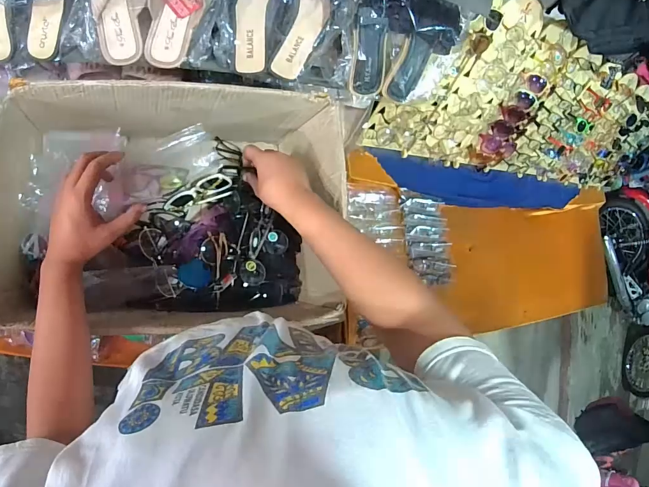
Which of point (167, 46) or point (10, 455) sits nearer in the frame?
point (10, 455)

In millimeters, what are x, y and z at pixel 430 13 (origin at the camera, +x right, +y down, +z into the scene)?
(184, -344, 520)

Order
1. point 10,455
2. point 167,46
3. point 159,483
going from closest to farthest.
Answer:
point 159,483 → point 10,455 → point 167,46

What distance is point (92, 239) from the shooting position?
0.418 meters

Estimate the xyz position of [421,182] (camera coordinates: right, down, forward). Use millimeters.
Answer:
(275, -164, 1073)

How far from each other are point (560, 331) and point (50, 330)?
2.596 m

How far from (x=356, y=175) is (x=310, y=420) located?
805mm

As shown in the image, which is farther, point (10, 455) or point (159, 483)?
point (10, 455)

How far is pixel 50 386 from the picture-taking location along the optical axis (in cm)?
35.2

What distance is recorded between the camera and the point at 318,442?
8.27 inches

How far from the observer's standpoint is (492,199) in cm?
118.9

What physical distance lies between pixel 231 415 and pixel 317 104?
488 mm

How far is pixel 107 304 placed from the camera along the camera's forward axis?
1.751 feet

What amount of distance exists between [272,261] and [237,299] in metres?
0.094

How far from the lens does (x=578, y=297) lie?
1.479 metres

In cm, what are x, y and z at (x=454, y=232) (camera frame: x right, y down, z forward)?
(38.2, -2.4, 110.4)

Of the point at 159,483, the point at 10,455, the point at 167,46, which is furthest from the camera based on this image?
the point at 167,46

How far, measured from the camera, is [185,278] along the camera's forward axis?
2.094ft

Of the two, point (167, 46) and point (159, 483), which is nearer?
point (159, 483)

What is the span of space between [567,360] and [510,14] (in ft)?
7.460

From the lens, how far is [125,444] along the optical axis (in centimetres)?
21.5

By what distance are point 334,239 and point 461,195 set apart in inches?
29.04

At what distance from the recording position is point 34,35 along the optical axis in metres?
0.387
